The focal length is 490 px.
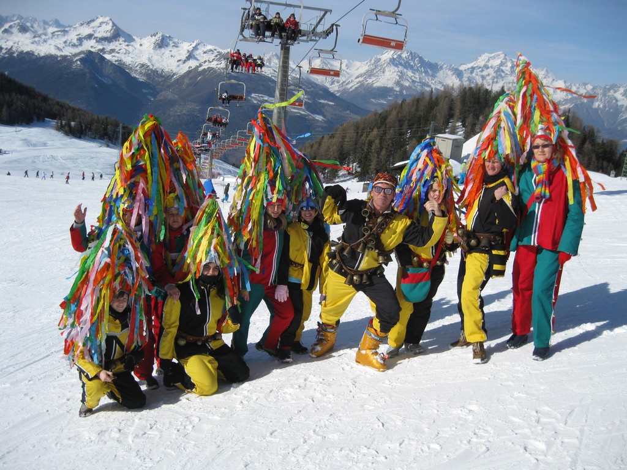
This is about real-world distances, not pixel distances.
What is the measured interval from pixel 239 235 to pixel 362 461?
2293 mm

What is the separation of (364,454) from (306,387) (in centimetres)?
106

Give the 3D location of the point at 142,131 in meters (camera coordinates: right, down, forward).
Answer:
(-1.54, -0.93, 4.38)

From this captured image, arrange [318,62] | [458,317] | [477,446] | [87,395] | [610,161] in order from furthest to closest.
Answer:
[610,161], [318,62], [458,317], [87,395], [477,446]

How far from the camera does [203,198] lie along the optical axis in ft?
15.9

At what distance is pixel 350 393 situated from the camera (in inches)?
155

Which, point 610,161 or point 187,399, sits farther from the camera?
point 610,161

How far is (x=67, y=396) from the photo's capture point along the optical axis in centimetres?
425

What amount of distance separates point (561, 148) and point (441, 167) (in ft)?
3.45

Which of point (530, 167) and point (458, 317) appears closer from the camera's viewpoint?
point (530, 167)

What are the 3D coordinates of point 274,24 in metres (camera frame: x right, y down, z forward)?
(-1.27, -6.75, 15.61)

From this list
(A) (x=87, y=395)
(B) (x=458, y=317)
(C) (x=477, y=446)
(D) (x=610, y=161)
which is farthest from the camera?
(D) (x=610, y=161)

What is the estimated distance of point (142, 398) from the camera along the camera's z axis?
13.3ft

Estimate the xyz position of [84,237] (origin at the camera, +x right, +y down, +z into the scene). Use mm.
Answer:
(-1978, 24, 4195)

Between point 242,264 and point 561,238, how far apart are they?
2.81 meters

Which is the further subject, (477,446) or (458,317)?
(458,317)

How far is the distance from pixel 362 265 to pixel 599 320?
2793 millimetres

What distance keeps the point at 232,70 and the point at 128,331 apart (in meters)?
18.1

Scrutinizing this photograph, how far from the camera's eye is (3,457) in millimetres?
3352

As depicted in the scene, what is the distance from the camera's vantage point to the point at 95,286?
152 inches

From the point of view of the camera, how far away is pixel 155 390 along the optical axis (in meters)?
4.42

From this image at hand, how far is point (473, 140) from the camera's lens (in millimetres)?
40812

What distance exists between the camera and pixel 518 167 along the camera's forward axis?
4.55 m
